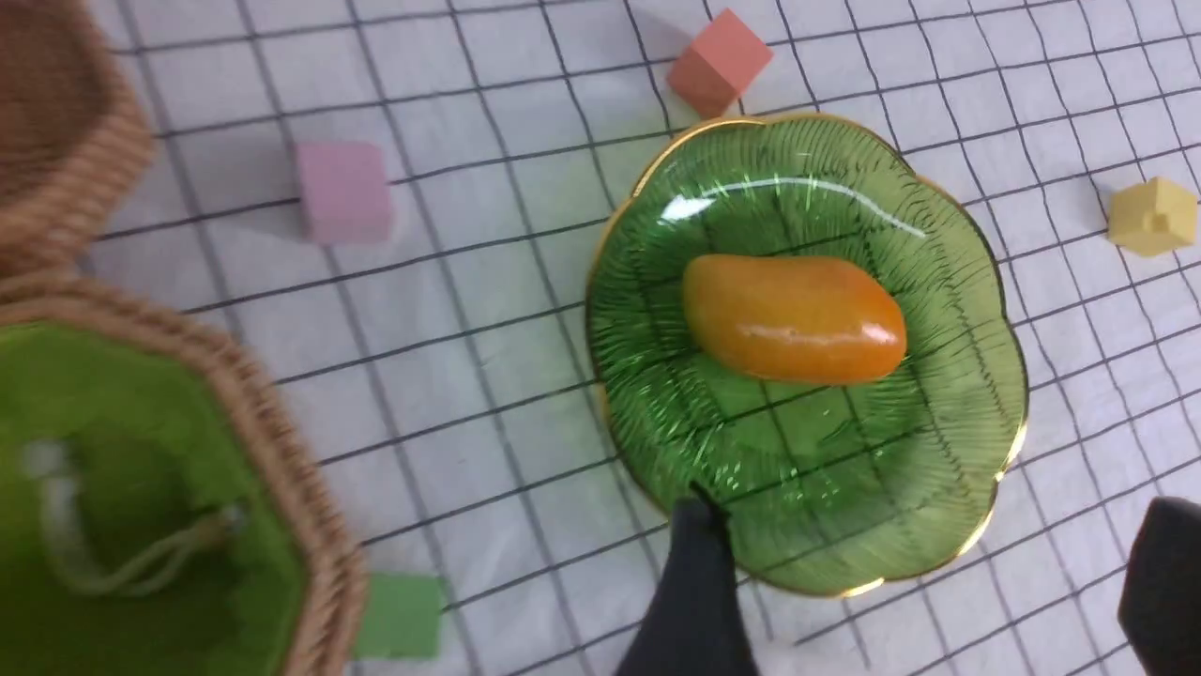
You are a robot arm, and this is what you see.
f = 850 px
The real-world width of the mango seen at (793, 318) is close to 0.060 metres.
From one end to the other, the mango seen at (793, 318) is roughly 0.106 metres.
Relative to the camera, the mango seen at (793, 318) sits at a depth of 0.389 metres.
